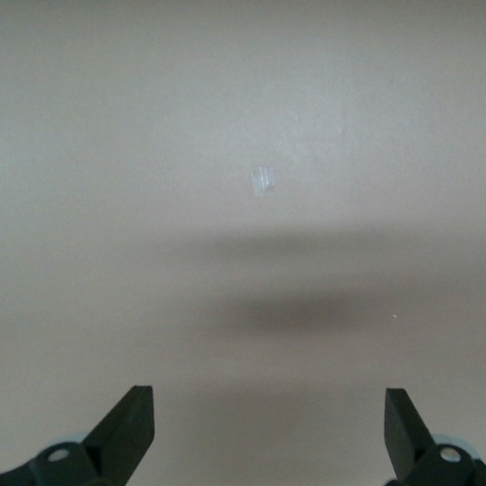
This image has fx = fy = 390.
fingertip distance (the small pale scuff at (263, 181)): 0.304 m
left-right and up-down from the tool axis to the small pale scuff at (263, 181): left: 0.026 m, then up: 0.111 m
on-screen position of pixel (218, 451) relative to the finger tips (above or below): below
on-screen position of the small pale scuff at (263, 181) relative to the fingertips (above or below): above
